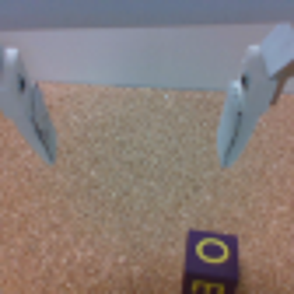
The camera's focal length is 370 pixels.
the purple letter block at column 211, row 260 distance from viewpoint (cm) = 24.5
